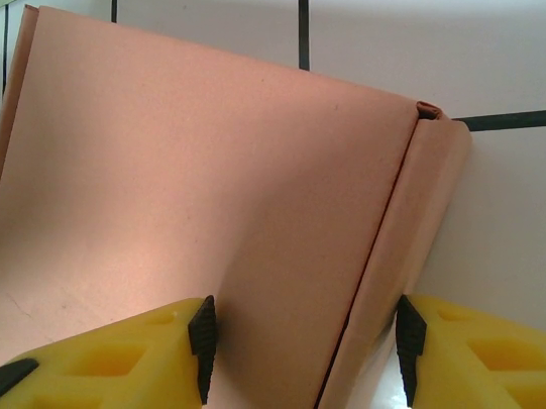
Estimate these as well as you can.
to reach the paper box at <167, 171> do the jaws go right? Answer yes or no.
No

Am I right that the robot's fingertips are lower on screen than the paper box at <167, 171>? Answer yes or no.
Yes

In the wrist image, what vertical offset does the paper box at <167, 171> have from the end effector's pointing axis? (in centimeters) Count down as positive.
-2.6

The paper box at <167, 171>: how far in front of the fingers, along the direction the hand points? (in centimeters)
2.6

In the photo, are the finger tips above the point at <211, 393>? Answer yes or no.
Yes

